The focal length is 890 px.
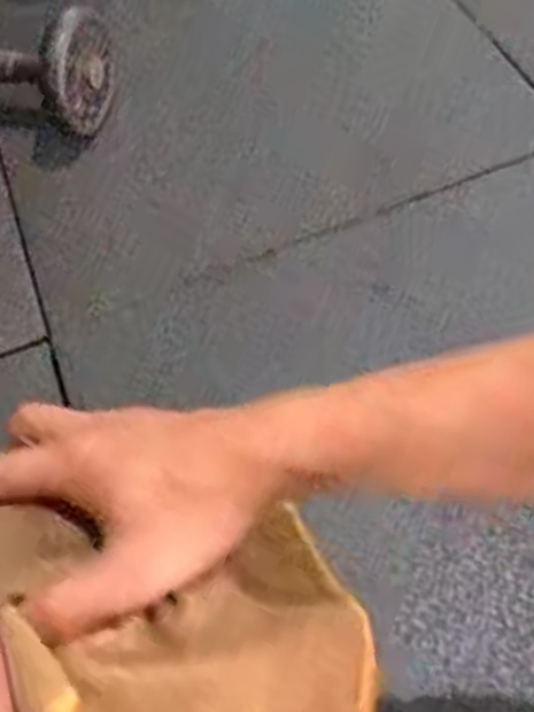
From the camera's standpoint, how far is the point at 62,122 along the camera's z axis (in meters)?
0.788

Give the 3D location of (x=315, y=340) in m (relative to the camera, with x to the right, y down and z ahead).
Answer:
(0.042, -0.016, 0.780)

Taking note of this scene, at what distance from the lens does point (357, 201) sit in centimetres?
76.4

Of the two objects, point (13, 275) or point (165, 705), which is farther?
point (13, 275)

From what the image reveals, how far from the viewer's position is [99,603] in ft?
1.105

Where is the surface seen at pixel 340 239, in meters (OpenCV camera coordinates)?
(0.063, -0.102, 0.765)

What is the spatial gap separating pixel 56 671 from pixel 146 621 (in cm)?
4.0

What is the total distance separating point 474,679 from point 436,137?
467 millimetres

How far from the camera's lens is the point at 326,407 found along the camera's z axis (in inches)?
13.86

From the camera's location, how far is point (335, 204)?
765mm

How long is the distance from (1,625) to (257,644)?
10.2 centimetres

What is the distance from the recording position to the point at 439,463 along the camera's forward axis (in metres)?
0.343

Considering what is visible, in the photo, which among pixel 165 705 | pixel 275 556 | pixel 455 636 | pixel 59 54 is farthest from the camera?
pixel 59 54

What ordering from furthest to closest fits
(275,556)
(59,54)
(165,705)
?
(59,54) → (275,556) → (165,705)

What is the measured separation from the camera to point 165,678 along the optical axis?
33.6 centimetres

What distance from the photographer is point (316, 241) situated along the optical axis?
76.6cm

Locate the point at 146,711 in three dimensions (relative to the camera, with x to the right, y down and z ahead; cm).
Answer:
(-4.1, 11.9, 32.7)

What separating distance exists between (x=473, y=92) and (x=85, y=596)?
70.5 centimetres

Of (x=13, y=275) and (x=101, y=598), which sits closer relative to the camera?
(x=101, y=598)

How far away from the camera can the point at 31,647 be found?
317 mm

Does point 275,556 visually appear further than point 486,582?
No

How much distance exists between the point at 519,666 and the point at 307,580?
0.773ft

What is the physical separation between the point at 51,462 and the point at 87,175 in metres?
0.497
